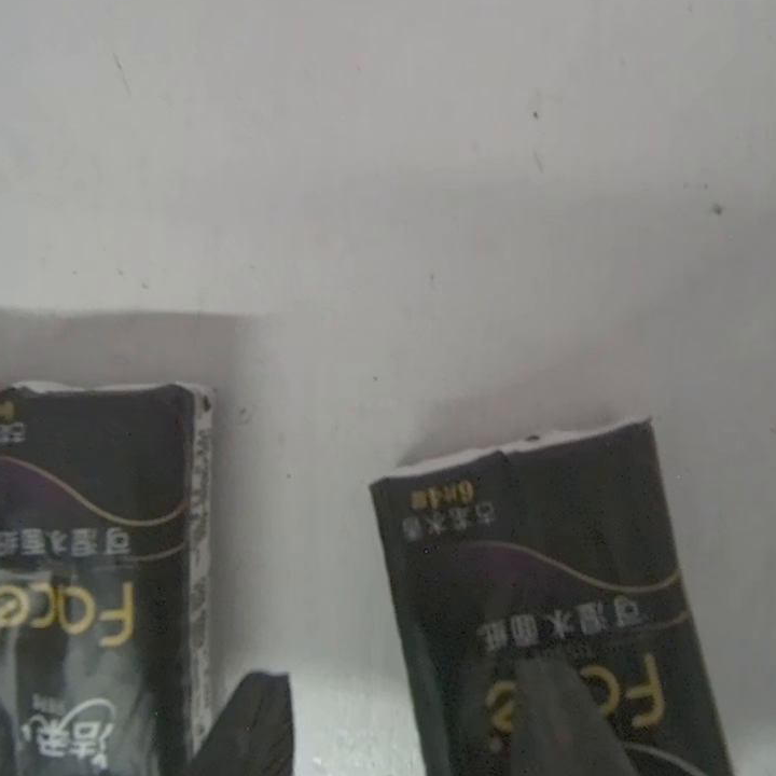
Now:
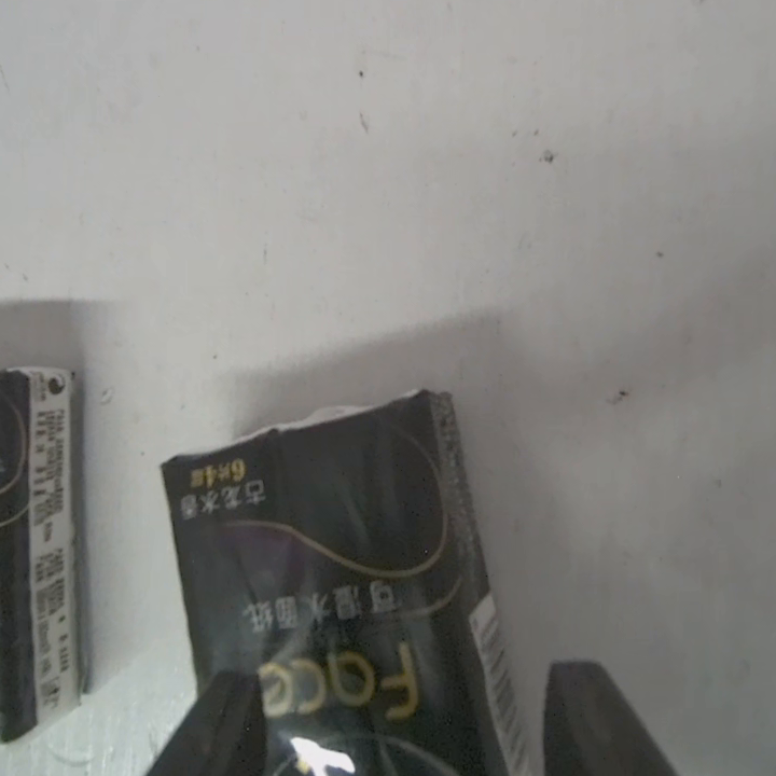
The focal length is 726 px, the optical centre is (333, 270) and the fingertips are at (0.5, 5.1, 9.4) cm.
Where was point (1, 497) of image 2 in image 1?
[172, 522]
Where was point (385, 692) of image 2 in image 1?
[630, 701]
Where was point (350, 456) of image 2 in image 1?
[586, 478]
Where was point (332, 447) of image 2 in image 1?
[565, 470]
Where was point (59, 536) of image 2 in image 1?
[203, 563]
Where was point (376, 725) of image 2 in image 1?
[622, 733]
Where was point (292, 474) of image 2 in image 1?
[525, 496]
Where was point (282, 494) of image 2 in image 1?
[515, 515]
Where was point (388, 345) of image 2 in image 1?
[562, 374]
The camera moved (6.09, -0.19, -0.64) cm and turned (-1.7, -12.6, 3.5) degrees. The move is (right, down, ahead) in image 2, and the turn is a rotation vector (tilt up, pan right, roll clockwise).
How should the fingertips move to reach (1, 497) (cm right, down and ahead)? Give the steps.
Match in image 1: (172, 522)
Lens distortion: small
Corrected for the turn = (172, 522) rotated by (1.7, 12.6, -3.5) degrees = (349, 497)
Parallax in x = 349 - 1 = 348 px
Pixels from centre = 349 - 333 = 16 px
Depth = (focal length * move right - pixels from centre * move ahead) / parallax = (726 * 6.09 - 16 * (-0.64)) / 348 = (4421.34 - (-10.24)) / 348 = 4431.58 / 348 = 12.7 cm
Right of the camera: about -5.8 cm
Down from the camera: about 3.7 cm
From the fingertips = (right, down, depth) - fingertips = (-5.8, 3.7, 12.7) - (0.5, 5.1, 9.4) = (-6.3, -1.4, 3.3) cm
Would the fingertips close on that exact spot? no
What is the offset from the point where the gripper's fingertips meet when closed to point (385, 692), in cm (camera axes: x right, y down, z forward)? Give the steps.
Match in image 1: (630, 701)
Lens distortion: small
Corrected for the turn = (630, 701) rotated by (1.7, 12.6, -3.5) degrees = (860, 700)
Parallax in x = 860 - 385 = 475 px
Pixels from centre = 860 - 333 = 527 px
Depth = (focal length * move right - pixels from centre * move ahead) / parallax = (726 * 6.09 - 527 * (-0.64)) / 475 = (4421.34 - (-337.28)) / 475 = 4758.62 / 475 = 10.0 cm
Right of the camera: about 0.7 cm
Down from the camera: about 5.4 cm
From the fingertips = (right, down, depth) - fingertips = (0.7, 5.4, 10.0) - (0.5, 5.1, 9.4) = (0.2, 0.3, 0.6) cm
Would the fingertips close on that exact spot? yes
